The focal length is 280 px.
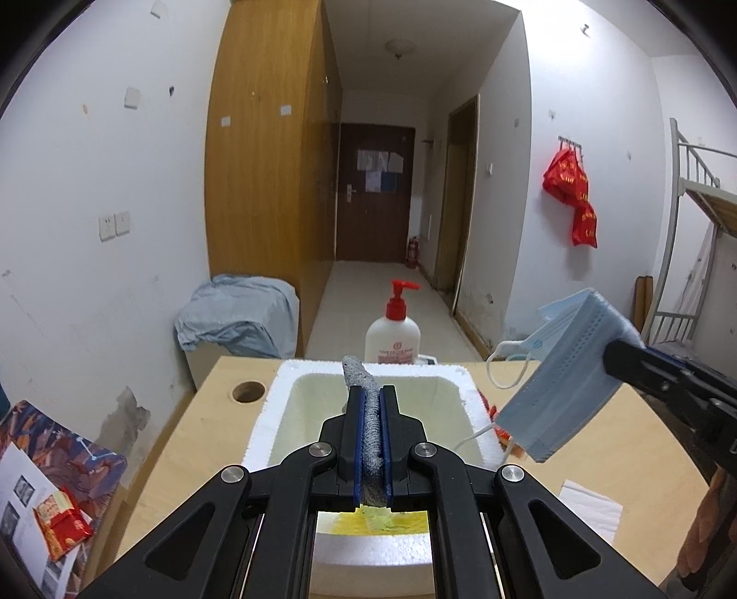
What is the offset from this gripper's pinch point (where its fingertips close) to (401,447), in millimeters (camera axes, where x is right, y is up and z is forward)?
(10, -5, -47)

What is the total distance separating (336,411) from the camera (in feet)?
0.85

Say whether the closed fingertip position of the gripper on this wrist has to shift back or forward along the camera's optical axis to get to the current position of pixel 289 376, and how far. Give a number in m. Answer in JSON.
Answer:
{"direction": "forward", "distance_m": 0.108}

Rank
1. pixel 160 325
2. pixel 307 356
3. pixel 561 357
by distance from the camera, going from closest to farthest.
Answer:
pixel 561 357, pixel 160 325, pixel 307 356

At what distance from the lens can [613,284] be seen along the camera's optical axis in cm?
156.0

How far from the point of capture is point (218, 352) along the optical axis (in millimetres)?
1195

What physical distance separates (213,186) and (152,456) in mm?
1459

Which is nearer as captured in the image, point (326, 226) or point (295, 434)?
point (295, 434)

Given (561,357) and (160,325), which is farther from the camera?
(160,325)

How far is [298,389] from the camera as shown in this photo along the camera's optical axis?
23.8 centimetres

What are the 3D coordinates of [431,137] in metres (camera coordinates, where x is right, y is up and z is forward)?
(0.805, 2.393, 3.085)

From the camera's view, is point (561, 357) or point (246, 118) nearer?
point (561, 357)

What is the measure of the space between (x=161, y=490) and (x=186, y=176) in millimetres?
1472

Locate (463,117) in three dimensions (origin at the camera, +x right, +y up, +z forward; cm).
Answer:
(88.8, 194.3, 209.0)

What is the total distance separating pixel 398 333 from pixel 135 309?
3.674ft

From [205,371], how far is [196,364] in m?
0.06

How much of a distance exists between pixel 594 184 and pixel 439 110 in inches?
89.64

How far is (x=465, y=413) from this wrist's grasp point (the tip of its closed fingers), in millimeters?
114

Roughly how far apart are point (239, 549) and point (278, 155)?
1625 millimetres

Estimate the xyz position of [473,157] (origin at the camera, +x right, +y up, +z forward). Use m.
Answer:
(0.883, 1.400, 2.025)

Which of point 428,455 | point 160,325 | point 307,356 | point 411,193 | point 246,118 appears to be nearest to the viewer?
point 428,455

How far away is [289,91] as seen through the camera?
111.7cm

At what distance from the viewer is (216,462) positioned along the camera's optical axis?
1.000 feet

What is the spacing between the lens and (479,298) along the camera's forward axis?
2.04m

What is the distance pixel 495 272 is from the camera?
1781 millimetres

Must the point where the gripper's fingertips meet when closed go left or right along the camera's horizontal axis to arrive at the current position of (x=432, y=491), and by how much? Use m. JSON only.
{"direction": "right", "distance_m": 0.017}

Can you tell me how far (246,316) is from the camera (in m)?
1.22
